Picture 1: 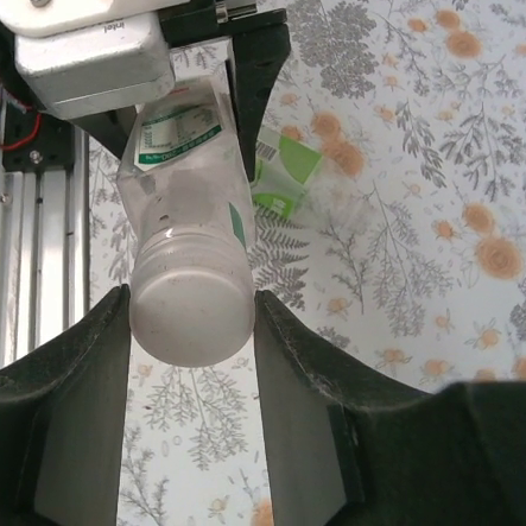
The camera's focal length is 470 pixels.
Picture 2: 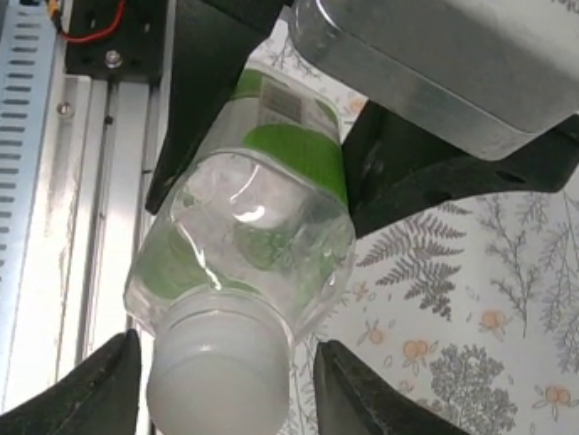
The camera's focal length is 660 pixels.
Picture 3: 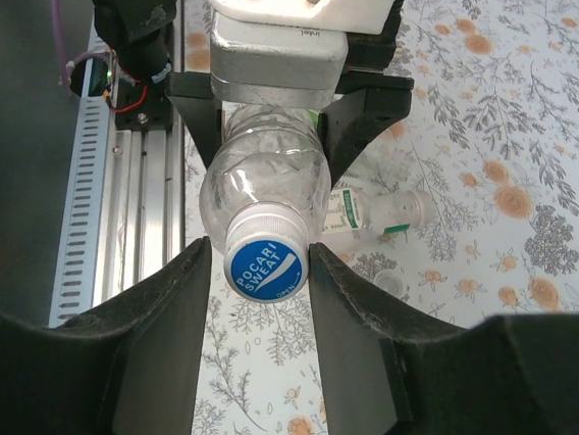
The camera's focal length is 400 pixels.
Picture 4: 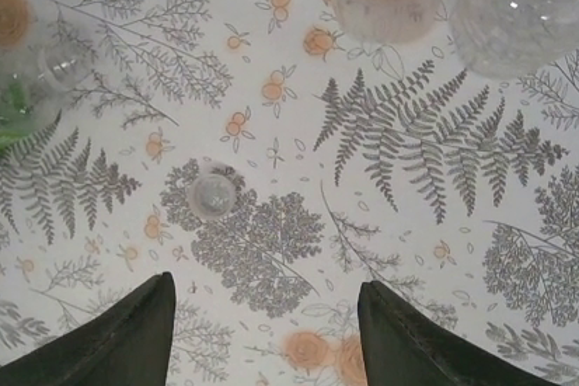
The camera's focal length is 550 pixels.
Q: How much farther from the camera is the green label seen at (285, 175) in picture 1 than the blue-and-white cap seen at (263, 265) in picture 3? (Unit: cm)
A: 26.4 centimetres
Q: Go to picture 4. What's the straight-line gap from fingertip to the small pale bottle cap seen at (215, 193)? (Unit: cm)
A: around 24.9 centimetres
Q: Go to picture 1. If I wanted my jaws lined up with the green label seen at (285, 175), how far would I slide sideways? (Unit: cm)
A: 7.3 centimetres to the right
